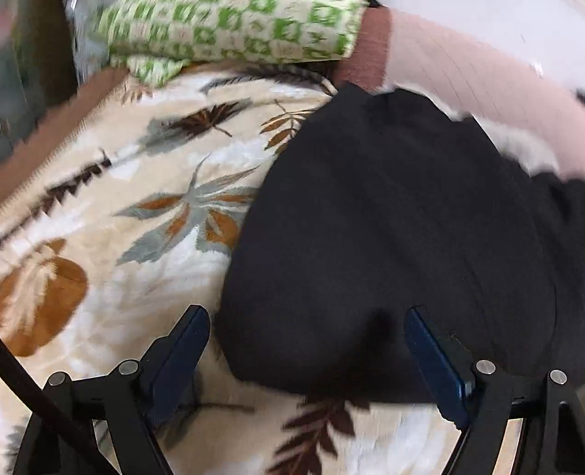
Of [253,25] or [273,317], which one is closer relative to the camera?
[273,317]

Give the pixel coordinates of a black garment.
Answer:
(423, 237)

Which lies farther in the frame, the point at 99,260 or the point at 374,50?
the point at 374,50

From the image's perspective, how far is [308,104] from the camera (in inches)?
16.47

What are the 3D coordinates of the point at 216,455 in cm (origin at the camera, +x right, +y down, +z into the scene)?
(-4.7, 12.9, 12.6)

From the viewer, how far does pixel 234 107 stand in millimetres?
372

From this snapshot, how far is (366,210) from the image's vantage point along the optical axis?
0.507 ft

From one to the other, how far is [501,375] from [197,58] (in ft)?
1.83

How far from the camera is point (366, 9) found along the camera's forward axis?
0.43m

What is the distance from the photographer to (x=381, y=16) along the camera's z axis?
1.347 feet

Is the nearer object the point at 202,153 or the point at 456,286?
the point at 456,286

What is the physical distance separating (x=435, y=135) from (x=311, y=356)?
17.6 cm

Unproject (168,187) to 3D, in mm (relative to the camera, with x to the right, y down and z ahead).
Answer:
(-128, -50, 266)

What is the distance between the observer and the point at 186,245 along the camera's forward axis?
0.22m

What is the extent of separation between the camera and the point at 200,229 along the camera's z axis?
23.1 centimetres

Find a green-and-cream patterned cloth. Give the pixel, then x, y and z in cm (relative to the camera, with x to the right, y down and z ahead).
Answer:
(240, 5), at (-8.6, -34.9, 31.4)

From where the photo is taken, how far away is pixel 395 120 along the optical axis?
0.20 metres

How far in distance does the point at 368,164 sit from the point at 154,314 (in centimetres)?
17.2

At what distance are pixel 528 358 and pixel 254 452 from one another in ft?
0.55
